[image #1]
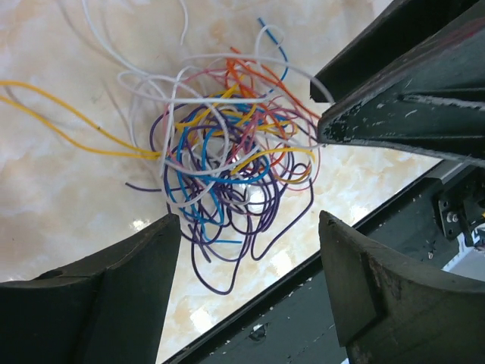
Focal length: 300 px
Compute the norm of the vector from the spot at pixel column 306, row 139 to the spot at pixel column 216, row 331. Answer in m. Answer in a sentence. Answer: I get 0.181 m.
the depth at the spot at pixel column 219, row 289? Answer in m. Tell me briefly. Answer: Depth: 0.245 m.
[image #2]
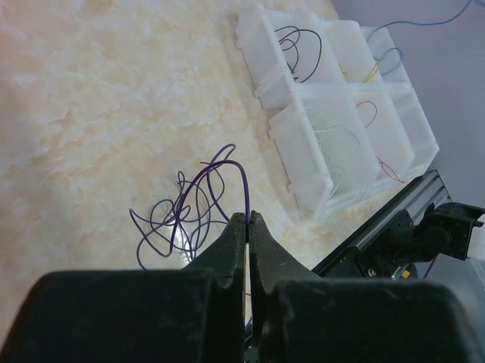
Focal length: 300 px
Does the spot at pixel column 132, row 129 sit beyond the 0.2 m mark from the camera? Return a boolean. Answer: True
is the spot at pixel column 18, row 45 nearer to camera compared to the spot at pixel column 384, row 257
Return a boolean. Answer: True
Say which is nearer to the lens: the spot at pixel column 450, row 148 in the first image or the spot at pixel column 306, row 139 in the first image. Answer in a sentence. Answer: The nearer one is the spot at pixel column 450, row 148 in the first image.
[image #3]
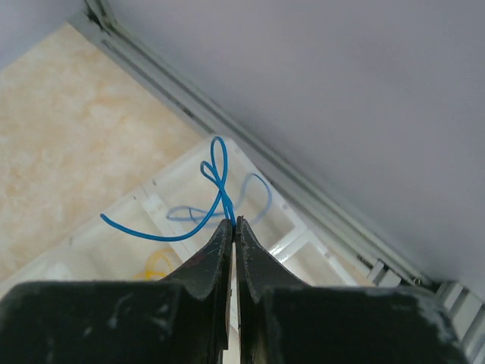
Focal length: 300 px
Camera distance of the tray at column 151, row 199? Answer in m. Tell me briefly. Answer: 0.339 m or so.
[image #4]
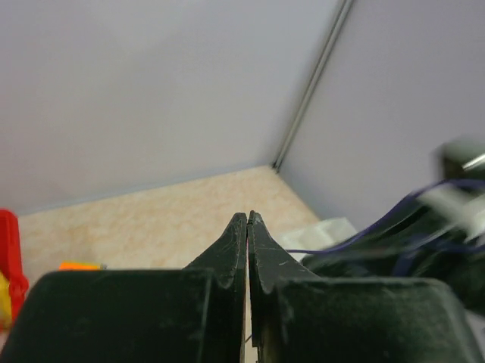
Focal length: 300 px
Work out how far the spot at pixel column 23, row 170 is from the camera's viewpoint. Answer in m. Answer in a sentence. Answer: The spot at pixel column 23, row 170 sits about 0.648 m away.
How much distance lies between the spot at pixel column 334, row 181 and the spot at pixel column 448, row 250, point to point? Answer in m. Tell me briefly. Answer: ~0.783 m
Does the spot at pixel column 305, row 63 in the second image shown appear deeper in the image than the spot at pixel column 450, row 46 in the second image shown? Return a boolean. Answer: False
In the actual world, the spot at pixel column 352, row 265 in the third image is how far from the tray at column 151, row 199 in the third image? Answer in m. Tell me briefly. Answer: ~0.284 m
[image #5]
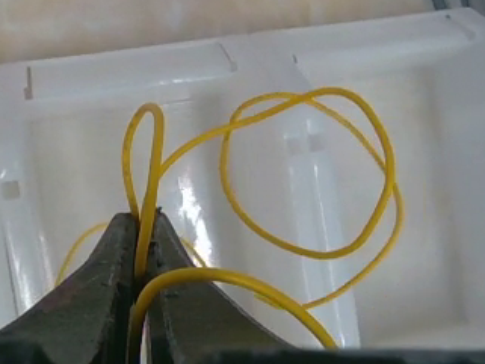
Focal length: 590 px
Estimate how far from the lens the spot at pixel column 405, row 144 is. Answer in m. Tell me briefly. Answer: Somewhere near 0.342 m.
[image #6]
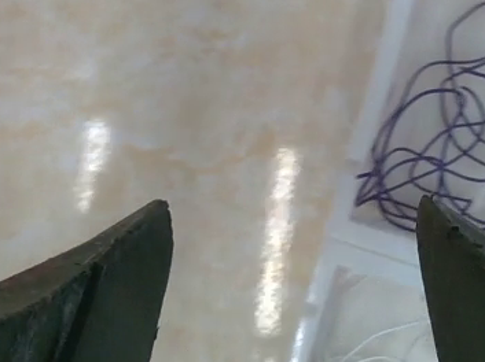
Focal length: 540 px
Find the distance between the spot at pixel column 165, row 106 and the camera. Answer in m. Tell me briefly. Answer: Estimated at 0.355 m.
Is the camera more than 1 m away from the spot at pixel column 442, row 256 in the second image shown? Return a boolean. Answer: False
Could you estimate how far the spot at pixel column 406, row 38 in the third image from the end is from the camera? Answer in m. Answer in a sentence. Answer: The depth is 0.731 m.
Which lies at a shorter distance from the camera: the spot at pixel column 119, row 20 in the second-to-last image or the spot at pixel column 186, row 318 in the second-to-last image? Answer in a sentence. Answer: The spot at pixel column 186, row 318 in the second-to-last image is closest.
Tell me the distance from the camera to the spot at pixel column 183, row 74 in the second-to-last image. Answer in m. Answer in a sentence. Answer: The depth is 0.263 m.
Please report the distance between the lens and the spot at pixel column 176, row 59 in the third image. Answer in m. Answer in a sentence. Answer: The camera is 0.477 m from the spot at pixel column 176, row 59 in the third image.
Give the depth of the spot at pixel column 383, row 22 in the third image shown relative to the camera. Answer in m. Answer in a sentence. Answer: I'd estimate 0.203 m.
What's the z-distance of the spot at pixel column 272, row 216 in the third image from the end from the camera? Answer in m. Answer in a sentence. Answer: I'd say 0.938 m.
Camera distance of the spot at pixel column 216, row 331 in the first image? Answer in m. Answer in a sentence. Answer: The camera is 0.252 m from the spot at pixel column 216, row 331 in the first image.
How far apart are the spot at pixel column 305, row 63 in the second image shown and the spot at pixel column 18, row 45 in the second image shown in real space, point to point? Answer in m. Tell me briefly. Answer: About 0.404 m.
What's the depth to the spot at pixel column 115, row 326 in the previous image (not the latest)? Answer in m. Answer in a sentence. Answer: I'd say 0.082 m.
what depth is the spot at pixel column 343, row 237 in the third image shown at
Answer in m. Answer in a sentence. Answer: The depth is 0.439 m.
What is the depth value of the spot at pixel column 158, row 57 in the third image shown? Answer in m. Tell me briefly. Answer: 0.503 m, roughly.
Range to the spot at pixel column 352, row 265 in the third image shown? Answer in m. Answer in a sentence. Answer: I'd say 0.413 m.
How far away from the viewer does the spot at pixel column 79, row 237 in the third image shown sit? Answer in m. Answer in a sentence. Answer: I'd say 0.353 m.
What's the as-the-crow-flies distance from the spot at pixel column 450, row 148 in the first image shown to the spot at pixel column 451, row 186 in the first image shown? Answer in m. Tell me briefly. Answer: Best guess: 0.281 m.
